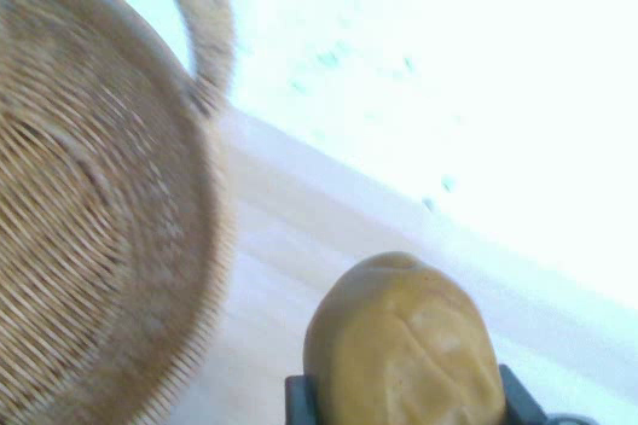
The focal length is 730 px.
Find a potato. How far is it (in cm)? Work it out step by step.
Pixel: (405, 385)
Endpoints: (319, 418), (498, 372)
Apparent size = √((498 − 319)² + (418 − 372)²) = 185 px
Physical size ≈ 3.9 cm
Distance = focal length × physical size / apparent size = 730 × 3.9 / 185 = 15.4 cm
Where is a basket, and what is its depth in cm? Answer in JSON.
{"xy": [24, 265], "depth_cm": 34.1}
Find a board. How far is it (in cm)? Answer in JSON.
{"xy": [267, 314], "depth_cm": 35.6}
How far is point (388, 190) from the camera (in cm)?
37.9
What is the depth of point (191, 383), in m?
0.343
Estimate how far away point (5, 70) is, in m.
0.348
